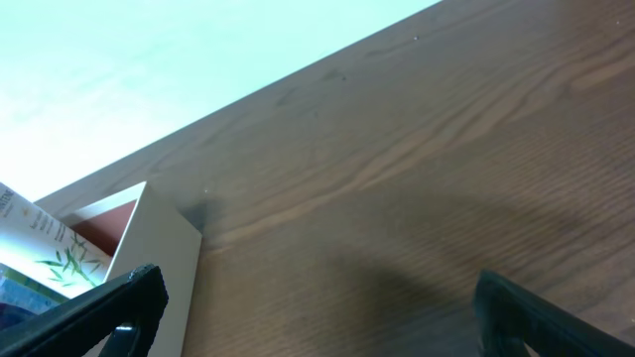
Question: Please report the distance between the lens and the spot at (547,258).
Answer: 21.2 centimeters.

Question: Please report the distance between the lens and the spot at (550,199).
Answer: 24.0 centimeters.

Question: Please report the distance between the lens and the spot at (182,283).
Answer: 30.3 centimeters.

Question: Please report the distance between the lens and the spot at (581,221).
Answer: 22.0 centimeters.

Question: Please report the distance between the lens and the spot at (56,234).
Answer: 29.3 centimeters.

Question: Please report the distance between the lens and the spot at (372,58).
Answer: 51.3 centimeters.

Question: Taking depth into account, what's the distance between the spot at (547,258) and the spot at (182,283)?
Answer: 29.8 centimeters.

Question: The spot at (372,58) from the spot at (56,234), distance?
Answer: 46.5 centimeters.

